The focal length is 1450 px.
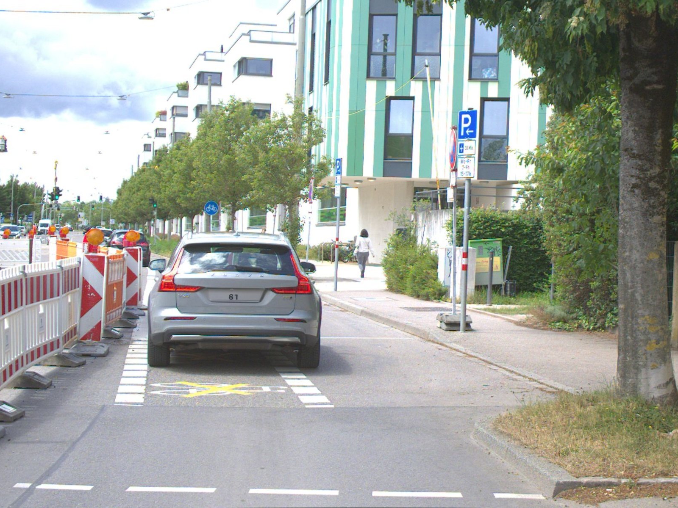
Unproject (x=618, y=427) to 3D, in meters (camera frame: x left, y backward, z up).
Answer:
(-1.95, -10.14, -1.21)

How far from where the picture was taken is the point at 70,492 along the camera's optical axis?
8391 mm

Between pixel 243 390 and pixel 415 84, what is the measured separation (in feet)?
148

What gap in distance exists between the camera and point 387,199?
6640cm

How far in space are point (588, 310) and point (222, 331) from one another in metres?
9.35

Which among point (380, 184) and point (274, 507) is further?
point (380, 184)

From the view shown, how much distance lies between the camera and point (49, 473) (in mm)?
8987

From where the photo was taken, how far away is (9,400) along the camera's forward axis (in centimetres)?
1222

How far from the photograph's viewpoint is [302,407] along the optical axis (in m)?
12.6

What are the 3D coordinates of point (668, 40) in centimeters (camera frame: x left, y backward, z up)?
(-231, -1017, 149)

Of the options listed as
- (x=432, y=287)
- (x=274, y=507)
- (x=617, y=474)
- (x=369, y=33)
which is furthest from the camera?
(x=369, y=33)

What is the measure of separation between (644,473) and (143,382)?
664cm

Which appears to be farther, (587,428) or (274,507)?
(587,428)

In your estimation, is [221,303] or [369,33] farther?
[369,33]

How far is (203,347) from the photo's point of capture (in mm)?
14996

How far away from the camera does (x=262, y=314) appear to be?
1452cm

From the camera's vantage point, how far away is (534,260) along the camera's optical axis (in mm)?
31547

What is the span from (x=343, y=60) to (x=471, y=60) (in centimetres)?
543

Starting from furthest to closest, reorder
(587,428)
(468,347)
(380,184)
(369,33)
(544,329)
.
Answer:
(380,184) → (369,33) → (544,329) → (468,347) → (587,428)

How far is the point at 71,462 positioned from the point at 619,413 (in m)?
3.84

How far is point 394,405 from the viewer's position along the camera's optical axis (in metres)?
12.7

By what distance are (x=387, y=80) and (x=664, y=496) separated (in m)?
50.5

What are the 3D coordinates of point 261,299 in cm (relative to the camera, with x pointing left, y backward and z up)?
(78, -1460, -45)
